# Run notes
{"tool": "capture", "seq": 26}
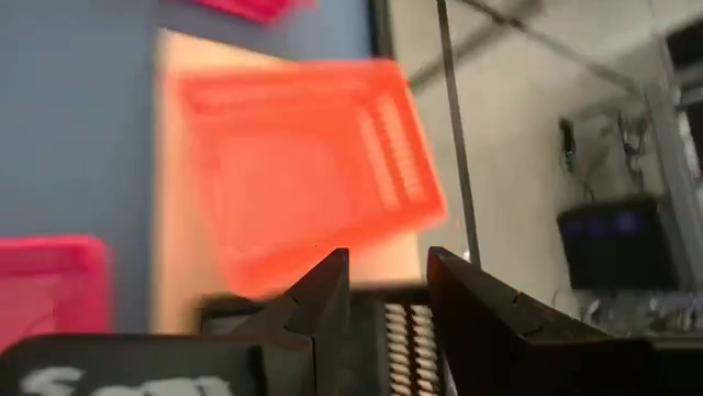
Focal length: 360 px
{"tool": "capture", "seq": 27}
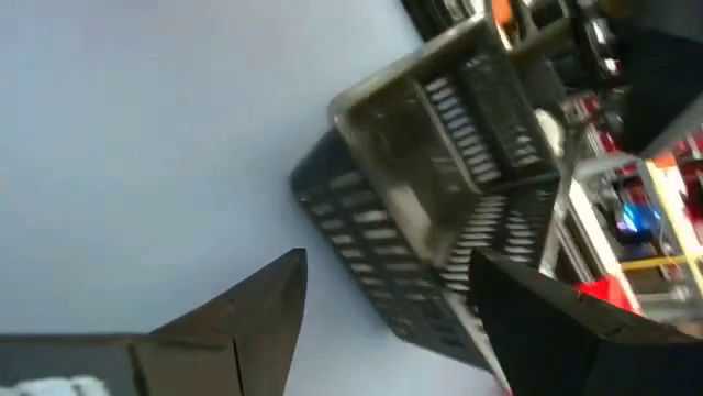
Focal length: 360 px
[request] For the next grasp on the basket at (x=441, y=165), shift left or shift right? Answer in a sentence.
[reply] I'm going with right.
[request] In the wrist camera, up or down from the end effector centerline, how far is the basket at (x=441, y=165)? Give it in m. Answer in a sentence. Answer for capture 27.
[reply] Moving 0.003 m up aligns it.
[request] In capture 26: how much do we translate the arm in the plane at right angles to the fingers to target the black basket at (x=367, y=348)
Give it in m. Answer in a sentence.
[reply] Shift it 0.001 m left and 0.130 m down.
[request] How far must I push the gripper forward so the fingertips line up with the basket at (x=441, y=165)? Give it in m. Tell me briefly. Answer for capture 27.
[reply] 0.101 m along the approach axis.
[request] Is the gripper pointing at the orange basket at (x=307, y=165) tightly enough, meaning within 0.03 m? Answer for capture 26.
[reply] no
